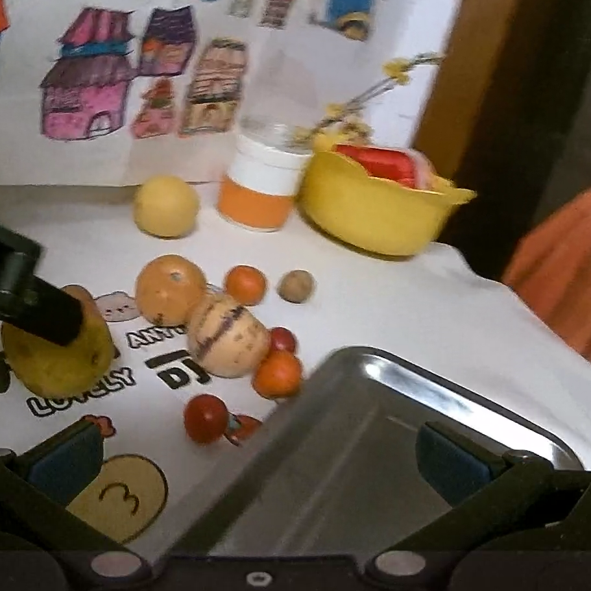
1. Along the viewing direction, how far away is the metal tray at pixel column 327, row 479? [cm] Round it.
25
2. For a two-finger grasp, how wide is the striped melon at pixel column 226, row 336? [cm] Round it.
5
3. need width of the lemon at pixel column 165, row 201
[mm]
57
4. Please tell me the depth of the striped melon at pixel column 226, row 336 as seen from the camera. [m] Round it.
0.27
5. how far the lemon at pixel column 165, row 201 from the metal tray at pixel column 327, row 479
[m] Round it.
0.28
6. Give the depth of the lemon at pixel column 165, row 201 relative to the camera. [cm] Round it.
41
